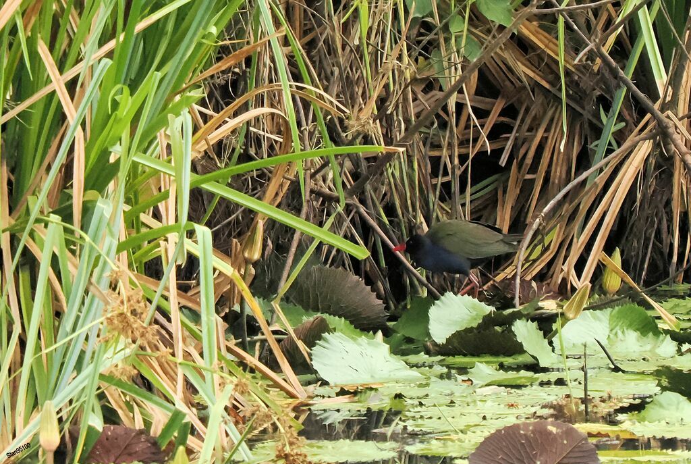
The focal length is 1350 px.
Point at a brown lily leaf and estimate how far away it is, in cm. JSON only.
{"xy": [306, 338], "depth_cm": 247.2}
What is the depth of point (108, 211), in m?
1.86
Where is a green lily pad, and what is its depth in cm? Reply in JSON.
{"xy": [455, 315], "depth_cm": 259.6}
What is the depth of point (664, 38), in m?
3.22
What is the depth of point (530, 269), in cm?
321.4
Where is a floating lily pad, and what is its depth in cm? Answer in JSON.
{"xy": [358, 361], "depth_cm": 233.1}
